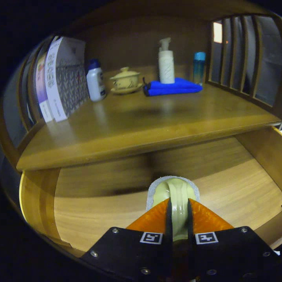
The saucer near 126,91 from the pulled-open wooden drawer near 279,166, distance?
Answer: The real-world distance between the saucer near 126,91 and the pulled-open wooden drawer near 279,166 is approximately 0.40 meters.
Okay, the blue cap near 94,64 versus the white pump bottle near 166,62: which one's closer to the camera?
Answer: Between the blue cap near 94,64 and the white pump bottle near 166,62, the one that comes first in depth is the blue cap.
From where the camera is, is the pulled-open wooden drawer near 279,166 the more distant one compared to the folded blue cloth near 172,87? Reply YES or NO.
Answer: NO
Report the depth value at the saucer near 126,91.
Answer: Measured from the camera, the saucer near 126,91 is 0.30 meters away.
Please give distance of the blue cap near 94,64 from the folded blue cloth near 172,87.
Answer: A straight line from the blue cap near 94,64 to the folded blue cloth near 172,87 would be 0.21 meters long.
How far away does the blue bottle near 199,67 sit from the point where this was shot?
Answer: In camera coordinates, the blue bottle near 199,67 has a depth of 0.29 meters.
